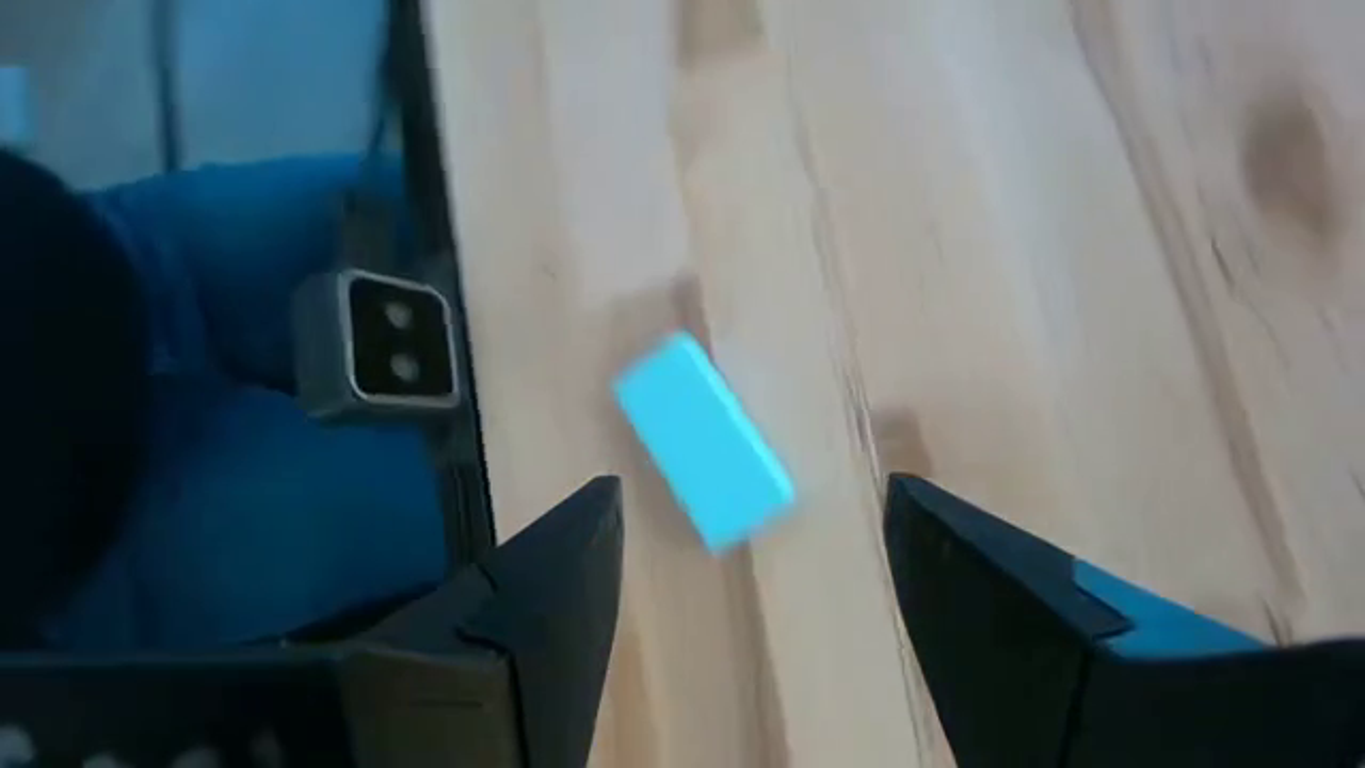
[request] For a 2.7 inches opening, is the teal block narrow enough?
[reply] yep
